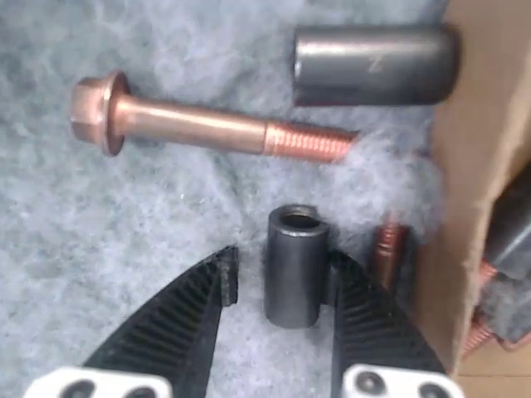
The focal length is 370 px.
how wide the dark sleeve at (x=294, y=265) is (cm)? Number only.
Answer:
2
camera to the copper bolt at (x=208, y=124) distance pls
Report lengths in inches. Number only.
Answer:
4
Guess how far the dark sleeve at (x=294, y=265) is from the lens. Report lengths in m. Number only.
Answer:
0.11
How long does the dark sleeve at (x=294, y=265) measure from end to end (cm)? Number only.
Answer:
4
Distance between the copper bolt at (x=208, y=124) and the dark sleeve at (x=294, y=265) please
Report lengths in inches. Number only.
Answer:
2
